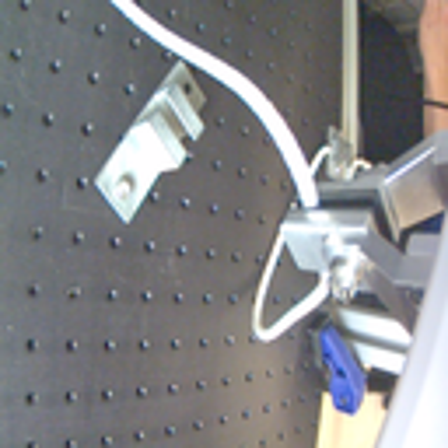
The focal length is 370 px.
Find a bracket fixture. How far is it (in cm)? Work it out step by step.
Location: (148, 138)
Opposite edges: (130, 126), (181, 162)
Size in pixels = √((181 − 130)² + (162 − 126)²) = 62 px
Physical size ≈ 3.7 cm
Distance from the camera = focal length × physical size / size in pixels = 370 × 3.7 / 62 = 22.1 cm
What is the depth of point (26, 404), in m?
0.187
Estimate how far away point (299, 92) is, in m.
0.327
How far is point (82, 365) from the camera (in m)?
0.209
